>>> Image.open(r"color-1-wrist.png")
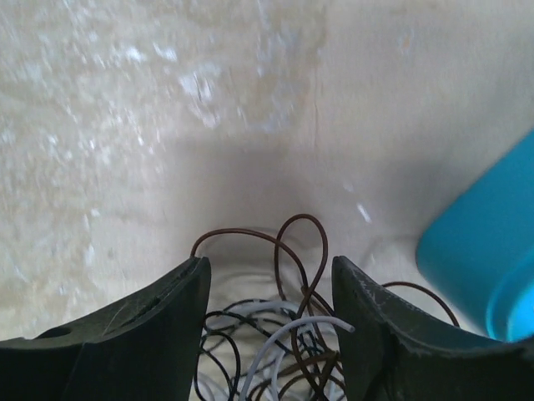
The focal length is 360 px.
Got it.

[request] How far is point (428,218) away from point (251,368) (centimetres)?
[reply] 11.2 centimeters
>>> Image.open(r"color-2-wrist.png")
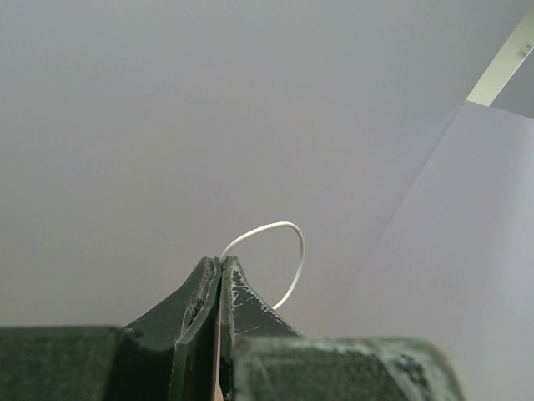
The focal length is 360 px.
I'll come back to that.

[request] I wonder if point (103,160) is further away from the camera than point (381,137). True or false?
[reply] false
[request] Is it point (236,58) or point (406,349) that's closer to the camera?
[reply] point (406,349)
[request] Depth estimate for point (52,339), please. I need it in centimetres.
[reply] 3.2 centimeters
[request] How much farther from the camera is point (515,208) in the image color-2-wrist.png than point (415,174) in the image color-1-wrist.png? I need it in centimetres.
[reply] 61.9 centimeters
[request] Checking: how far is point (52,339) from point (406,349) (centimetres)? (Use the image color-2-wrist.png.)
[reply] 3.3 centimeters
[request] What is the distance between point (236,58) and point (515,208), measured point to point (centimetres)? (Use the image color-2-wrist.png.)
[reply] 64.6 centimeters
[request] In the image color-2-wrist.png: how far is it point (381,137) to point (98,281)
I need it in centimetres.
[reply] 65.6 centimeters
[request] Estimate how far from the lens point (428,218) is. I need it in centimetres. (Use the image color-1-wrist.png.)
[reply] 16.2 centimeters
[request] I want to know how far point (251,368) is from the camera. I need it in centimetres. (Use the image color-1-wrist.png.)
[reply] 17.7 centimeters
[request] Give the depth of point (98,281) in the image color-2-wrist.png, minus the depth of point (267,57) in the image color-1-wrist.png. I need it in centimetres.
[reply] 49.7 centimeters
